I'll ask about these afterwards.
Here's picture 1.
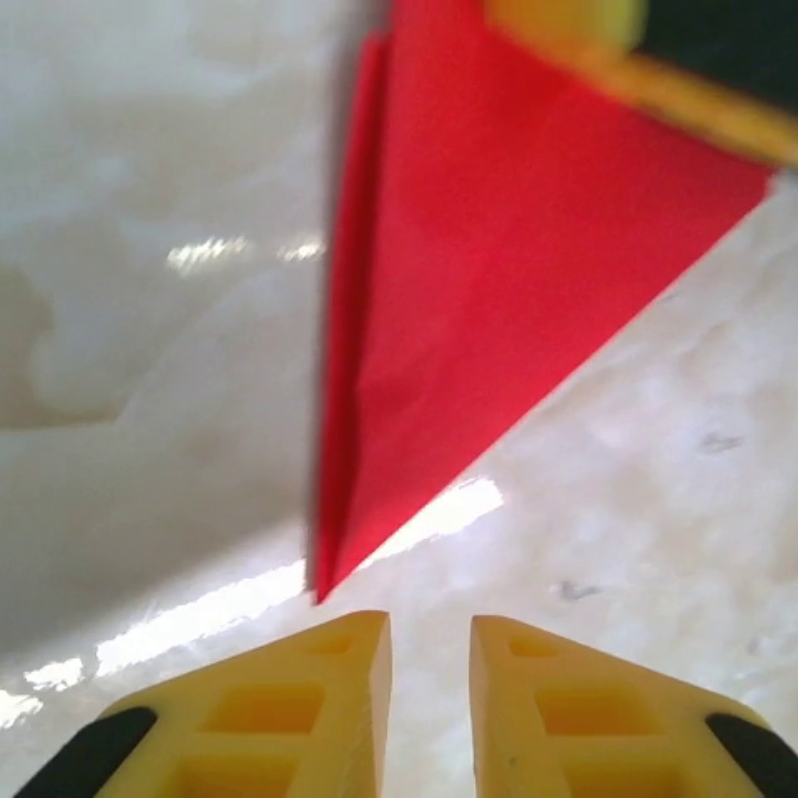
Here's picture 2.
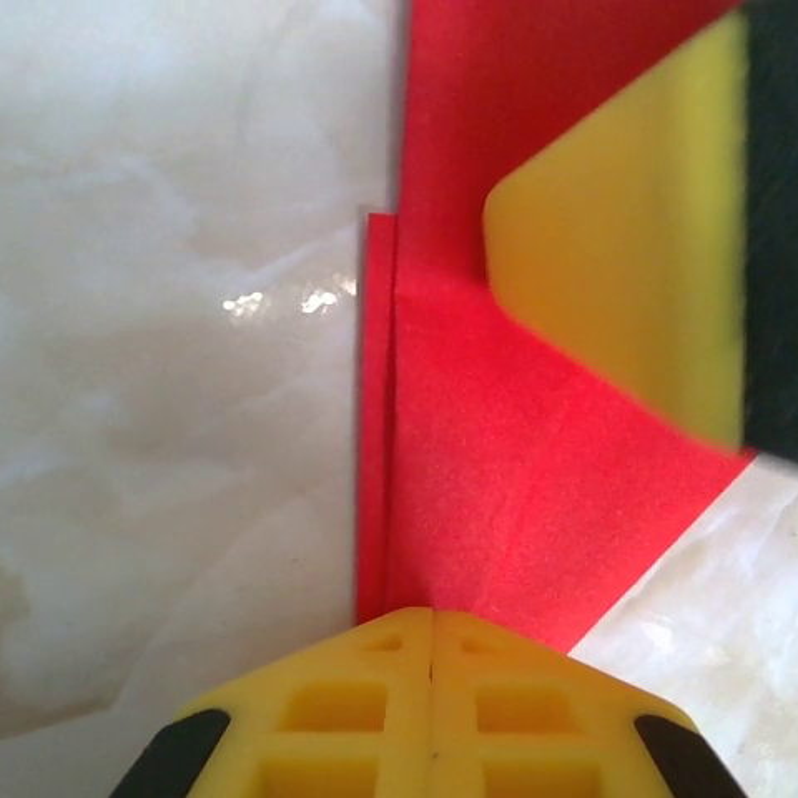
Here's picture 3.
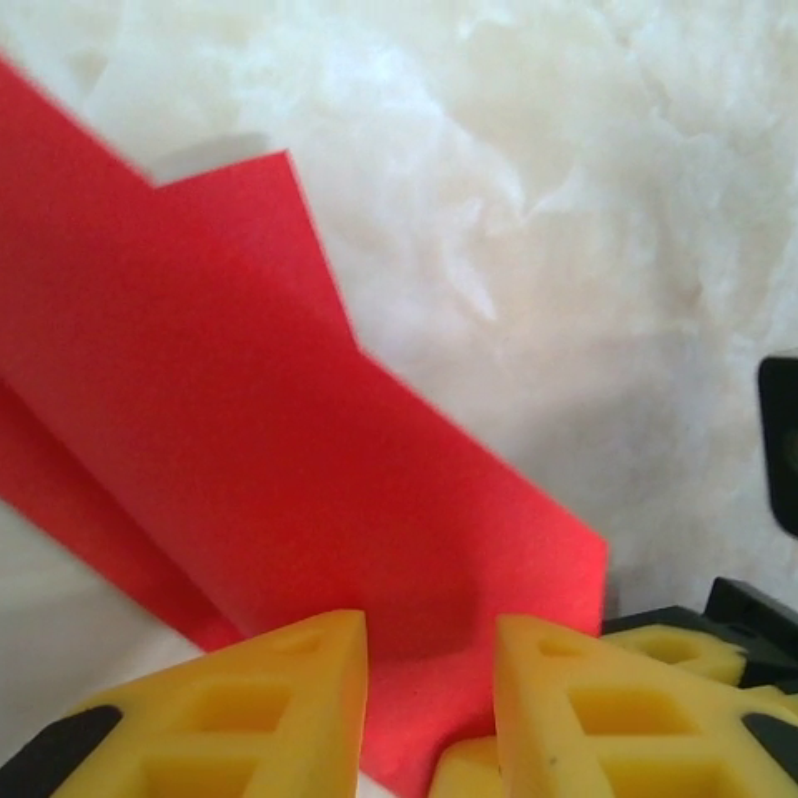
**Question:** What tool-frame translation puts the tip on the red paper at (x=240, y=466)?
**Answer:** 1.1 inches to the left, 1.0 inches up and 0.3 inches forward

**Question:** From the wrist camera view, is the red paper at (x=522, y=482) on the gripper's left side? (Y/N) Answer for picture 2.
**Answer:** N

